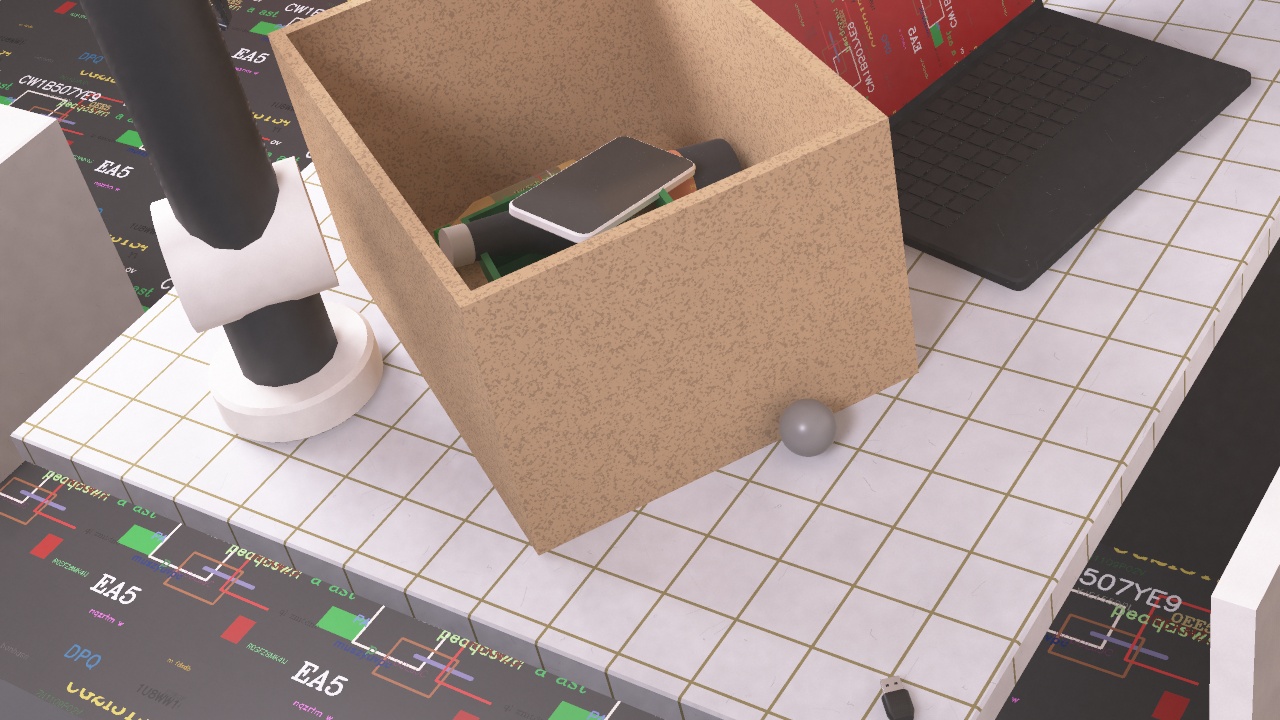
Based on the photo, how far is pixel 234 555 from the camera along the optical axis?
8.241 feet

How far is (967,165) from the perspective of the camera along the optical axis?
5.030 ft

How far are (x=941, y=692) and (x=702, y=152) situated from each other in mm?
487

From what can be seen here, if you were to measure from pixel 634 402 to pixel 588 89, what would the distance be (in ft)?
1.358

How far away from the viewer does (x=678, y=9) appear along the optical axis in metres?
1.494

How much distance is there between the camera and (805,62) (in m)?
1.307

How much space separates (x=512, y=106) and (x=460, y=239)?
208 millimetres

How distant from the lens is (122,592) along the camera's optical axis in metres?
2.498

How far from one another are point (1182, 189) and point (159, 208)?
75.7 cm

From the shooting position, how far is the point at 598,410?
50.01 inches

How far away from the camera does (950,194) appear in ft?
4.953

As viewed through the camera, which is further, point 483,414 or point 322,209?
point 322,209

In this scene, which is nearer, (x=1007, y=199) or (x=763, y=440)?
(x=763, y=440)

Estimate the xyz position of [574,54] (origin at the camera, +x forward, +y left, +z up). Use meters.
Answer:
(1.583, 0.053, 0.247)

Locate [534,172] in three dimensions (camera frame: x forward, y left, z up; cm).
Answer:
(162.9, 8.8, 15.6)

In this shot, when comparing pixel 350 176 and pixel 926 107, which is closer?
pixel 350 176

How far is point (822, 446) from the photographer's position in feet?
4.337
